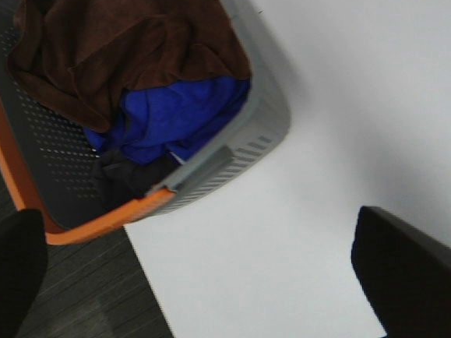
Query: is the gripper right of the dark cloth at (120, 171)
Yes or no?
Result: Yes.
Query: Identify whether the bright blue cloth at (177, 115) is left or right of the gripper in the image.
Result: Going by the photo, left.
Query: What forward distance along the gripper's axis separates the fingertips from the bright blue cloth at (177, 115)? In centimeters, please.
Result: Roughly 30.9 centimeters ahead of the tips.
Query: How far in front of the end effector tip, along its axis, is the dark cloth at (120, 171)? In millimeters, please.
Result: The dark cloth at (120, 171) is 312 millimeters ahead.
